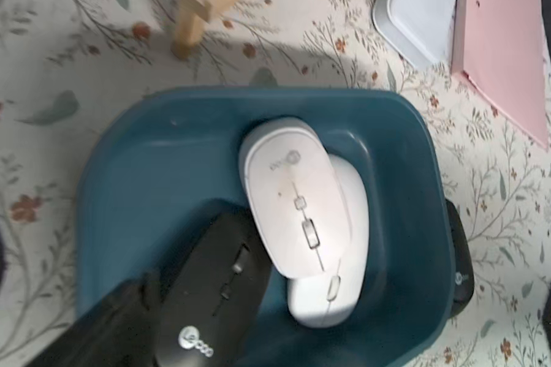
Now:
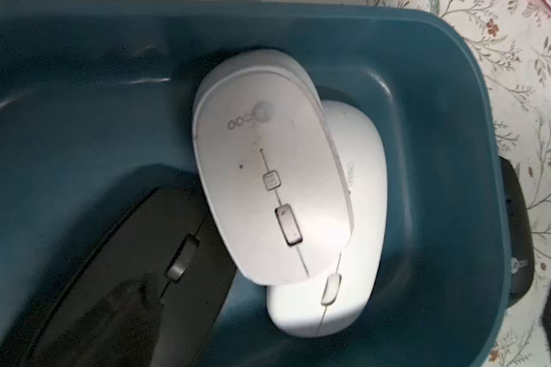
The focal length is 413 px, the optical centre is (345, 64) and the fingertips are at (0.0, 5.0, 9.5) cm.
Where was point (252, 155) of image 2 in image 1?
[286, 186]
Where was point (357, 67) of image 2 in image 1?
[343, 130]
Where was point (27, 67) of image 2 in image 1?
[146, 129]
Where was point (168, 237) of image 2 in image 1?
[231, 245]
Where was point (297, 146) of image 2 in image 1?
[315, 180]
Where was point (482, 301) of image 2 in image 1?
[435, 300]
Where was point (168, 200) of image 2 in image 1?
[229, 221]
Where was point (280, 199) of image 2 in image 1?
[305, 216]
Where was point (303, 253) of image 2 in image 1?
[320, 254]
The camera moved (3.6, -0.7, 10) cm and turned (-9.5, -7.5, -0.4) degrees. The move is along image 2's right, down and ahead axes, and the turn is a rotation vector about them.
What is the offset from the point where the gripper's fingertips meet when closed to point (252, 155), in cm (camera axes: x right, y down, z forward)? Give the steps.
Match in image 1: (286, 186)
Lens distortion: small
Without the rotation = (286, 186) rotated by (9.5, 7.5, 0.4) degrees = (341, 113)
Parallax in x = 341 - 252 = 89 px
Pixels from centre = 341 - 345 = -4 px
Depth = (focal length * move right - pixels from centre * move ahead) / parallax = (413 * 3.6 - (-4) * 10) / 89 = (1486.8 - (-40)) / 89 = 1526.8 / 89 = 17.2 cm
Right of the camera ~ -3.9 cm
Down from the camera ~ 3.5 cm
From the fingertips = (right, down, depth) - fingertips = (-3.9, 3.5, 17.2) - (0.0, 5.0, 9.5) = (-3.9, -1.5, 7.7) cm
Between the fingers? no
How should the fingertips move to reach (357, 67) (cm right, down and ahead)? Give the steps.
Match in image 1: (343, 130)
Lens distortion: small
Without the rotation = (343, 130) rotated by (9.5, 7.5, 0.4) degrees = (397, 61)
Parallax in x = 397 - 357 = 40 px
Pixels from centre = 397 - 345 = 52 px
Depth = (focal length * move right - pixels from centre * move ahead) / parallax = (413 * 3.6 - 52 * 10) / 40 = (1486.8 - 520) / 40 = 966.8 / 40 = 24.2 cm
Right of the camera = (x - centre x) * depth / focal length = (357 - 345) * 24.2 / 413 = 0.7 cm
Down from the camera = (y - centre y) * depth / focal length = (67 - 64) * 24.2 / 413 = 0.2 cm
From the fingertips = (right, down, depth) - fingertips = (0.7, 0.2, 24.2) - (0.0, 5.0, 9.5) = (0.7, -4.8, 14.7) cm
Between the fingers? no
